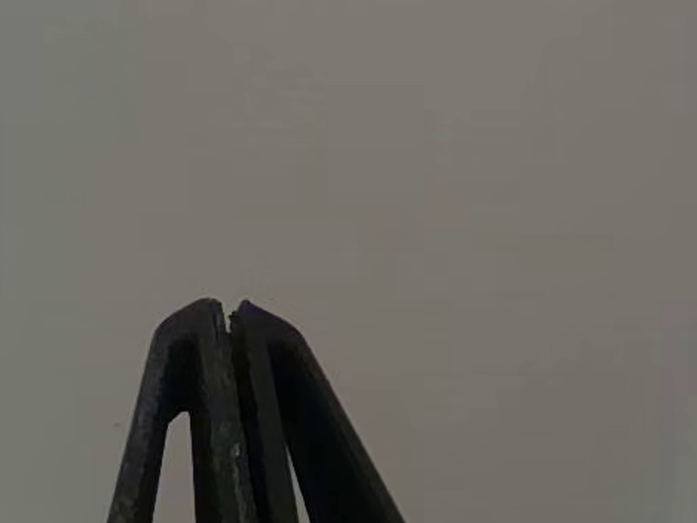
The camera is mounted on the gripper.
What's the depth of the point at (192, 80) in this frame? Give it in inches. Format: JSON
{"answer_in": 24}
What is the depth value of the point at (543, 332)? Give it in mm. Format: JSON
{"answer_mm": 684}
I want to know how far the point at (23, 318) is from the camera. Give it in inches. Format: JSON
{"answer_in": 28}
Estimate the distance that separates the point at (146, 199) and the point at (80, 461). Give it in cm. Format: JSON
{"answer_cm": 28}
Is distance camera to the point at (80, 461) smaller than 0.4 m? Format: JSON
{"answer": false}
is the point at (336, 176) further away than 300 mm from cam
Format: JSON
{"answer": true}
